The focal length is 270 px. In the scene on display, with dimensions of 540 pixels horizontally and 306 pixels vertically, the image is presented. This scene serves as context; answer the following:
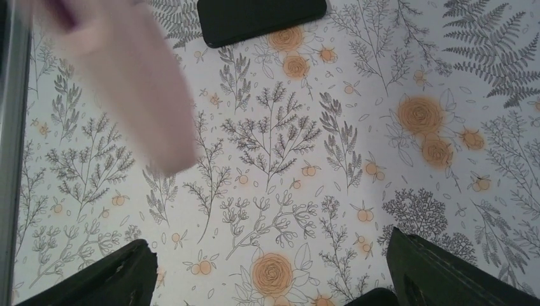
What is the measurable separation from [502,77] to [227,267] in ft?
1.135

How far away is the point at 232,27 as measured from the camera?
12.49 inches

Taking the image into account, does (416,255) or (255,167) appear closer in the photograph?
(416,255)

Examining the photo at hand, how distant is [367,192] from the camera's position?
27.1cm

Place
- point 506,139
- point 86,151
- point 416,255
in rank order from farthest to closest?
point 86,151 > point 506,139 > point 416,255

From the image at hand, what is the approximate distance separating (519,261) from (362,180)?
0.155 metres

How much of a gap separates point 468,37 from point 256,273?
0.339 meters

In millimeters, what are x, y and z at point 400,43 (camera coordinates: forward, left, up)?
(304, -145, 125)

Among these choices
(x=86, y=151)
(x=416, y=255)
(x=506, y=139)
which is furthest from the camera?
(x=86, y=151)

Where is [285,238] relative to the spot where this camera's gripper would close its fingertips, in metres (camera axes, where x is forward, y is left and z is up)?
(0.171, -0.012, -0.047)

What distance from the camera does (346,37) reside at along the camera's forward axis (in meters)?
0.311

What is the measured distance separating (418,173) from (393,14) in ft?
0.605

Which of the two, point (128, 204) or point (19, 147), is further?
point (19, 147)

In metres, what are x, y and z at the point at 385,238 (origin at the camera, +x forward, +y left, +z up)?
(0.259, -0.109, -0.079)

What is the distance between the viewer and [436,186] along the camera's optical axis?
26.7 centimetres

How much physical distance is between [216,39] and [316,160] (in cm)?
18.1

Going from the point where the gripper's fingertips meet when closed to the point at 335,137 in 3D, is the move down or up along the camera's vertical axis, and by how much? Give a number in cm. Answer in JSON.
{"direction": "up", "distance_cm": 5.3}

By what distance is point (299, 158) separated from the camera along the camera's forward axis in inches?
11.17

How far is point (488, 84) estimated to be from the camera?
28.6 cm

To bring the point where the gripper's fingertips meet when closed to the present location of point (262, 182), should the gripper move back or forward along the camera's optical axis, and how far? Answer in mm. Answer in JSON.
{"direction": "forward", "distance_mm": 186}

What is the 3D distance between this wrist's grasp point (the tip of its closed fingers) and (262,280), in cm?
18.5

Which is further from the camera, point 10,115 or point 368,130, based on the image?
point 10,115

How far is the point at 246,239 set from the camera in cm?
27.0

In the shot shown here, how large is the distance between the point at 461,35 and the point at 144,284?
374 mm

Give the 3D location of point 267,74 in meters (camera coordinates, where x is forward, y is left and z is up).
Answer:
(0.308, 0.004, 0.091)

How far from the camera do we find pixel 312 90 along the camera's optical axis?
0.299m

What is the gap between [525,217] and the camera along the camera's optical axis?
0.254m
